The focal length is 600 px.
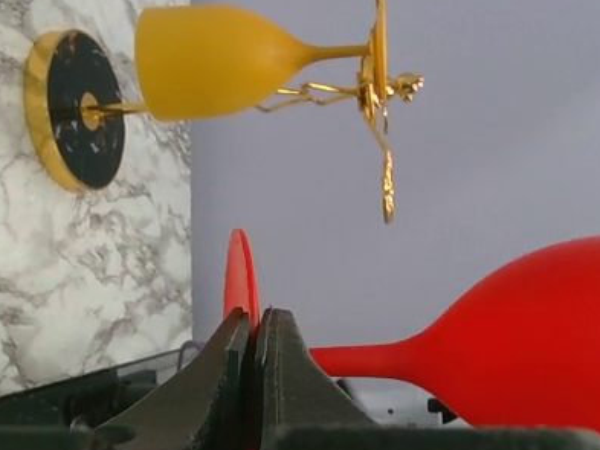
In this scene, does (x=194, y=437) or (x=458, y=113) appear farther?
(x=458, y=113)

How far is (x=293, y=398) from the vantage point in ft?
0.274

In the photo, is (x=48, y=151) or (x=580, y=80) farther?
(x=580, y=80)

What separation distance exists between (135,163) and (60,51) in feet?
0.675

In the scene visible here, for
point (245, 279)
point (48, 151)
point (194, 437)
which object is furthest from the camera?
point (48, 151)

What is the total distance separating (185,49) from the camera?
407mm

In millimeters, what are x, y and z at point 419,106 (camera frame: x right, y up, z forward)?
(180, 180, 916)

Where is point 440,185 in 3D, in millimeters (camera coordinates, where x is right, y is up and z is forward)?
(208, 59, 898)

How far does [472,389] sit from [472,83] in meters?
0.813

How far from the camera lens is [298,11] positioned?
0.965 metres

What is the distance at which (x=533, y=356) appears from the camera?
160 millimetres

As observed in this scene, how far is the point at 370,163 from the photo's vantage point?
0.918 m

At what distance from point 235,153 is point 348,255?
0.789ft

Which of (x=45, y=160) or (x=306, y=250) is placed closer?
(x=45, y=160)

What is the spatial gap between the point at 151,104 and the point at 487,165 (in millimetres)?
604

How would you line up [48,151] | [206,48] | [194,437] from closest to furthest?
1. [194,437]
2. [206,48]
3. [48,151]

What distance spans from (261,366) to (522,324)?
0.302ft

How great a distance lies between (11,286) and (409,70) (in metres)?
0.667

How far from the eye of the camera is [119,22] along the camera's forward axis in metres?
0.697

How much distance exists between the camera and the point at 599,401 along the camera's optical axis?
0.512ft

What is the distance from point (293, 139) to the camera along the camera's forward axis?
93.9 centimetres

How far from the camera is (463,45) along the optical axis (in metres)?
0.916

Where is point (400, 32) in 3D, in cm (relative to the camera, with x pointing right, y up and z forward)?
(15.5, 29.8, 93.5)
